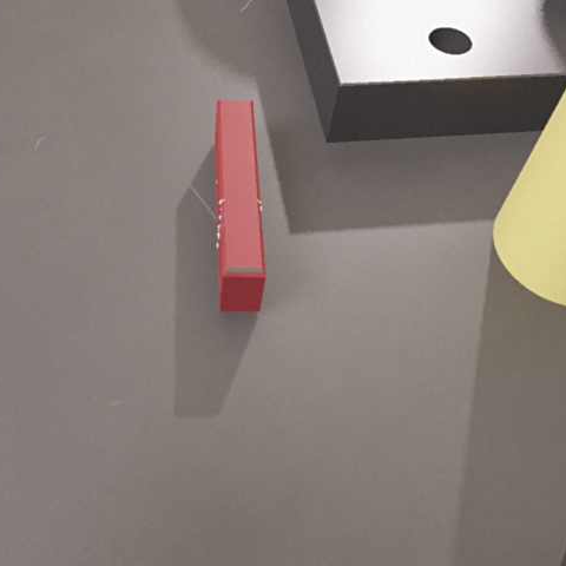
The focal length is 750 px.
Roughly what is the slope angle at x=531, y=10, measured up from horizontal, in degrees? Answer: 0
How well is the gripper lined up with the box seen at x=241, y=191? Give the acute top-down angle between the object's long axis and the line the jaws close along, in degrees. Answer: 88
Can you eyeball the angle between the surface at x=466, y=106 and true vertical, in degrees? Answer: 0
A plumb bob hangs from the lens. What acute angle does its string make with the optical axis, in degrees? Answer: 35
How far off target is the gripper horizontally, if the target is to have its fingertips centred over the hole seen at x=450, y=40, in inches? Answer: 6
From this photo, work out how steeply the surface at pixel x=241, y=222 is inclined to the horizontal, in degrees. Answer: 0
